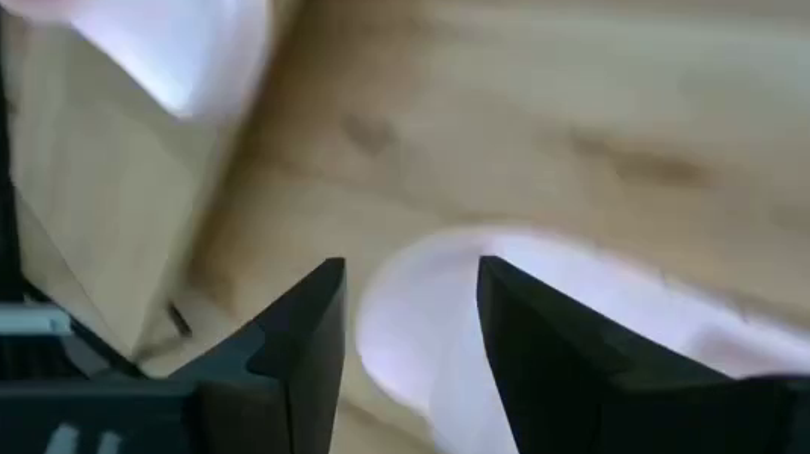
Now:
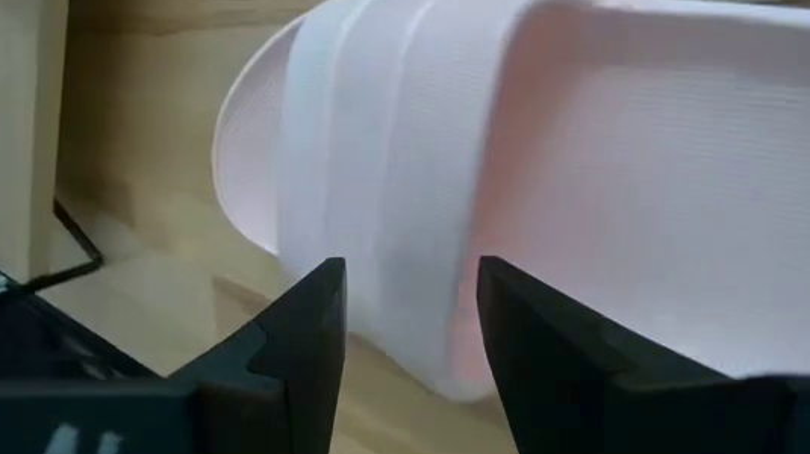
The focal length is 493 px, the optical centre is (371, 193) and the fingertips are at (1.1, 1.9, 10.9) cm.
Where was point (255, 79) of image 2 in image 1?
[403, 264]
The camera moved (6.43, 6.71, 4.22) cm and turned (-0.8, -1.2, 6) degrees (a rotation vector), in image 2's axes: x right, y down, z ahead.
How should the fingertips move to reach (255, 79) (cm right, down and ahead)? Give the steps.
In image 1: (403, 264)
Lens distortion: small
Corrected for the turn = (403, 264) rotated by (0.8, 1.2, -6) degrees = (420, 253)
Disparity in y = 253 − 79 = 174 px
Pixels from centre = 253 − 193 = 60 px
Depth = (focal length × move down − pixels from centre × move ahead) ÷ disparity = (493 × 6.71 − 60 × 4.22) ÷ 174 = (3308.03 − 253.2) ÷ 174 = 3054.83 ÷ 174 = 17.6 cm
Right of the camera = (x − centre x) × depth ÷ focal length = (255 − 371) × 17.6 ÷ 493 = -4.1 cm
Down from the camera = (y − centre y) × depth ÷ focal length = (79 − 193) × 17.6 ÷ 493 = -4.1 cm
From the fingertips = (right, down, depth) − fingertips = (-4.1, -4.1, 17.6) − (1.1, 1.9, 10.9) = (-5.2, -6.0, 6.7) cm
Between the fingers? no
